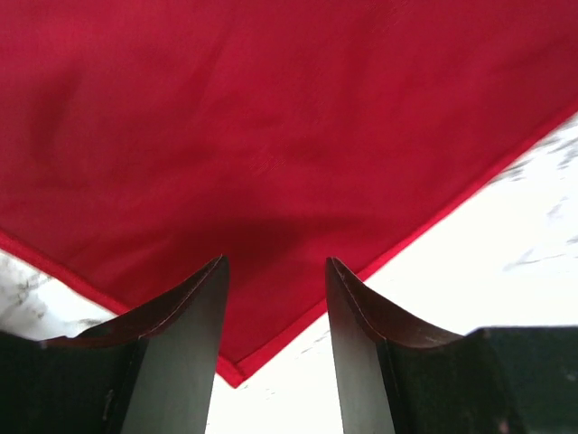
how far in front of the tool tip is the cloth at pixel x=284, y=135, along the approach
[A] 4 centimetres
[B] 6 centimetres
Answer: A
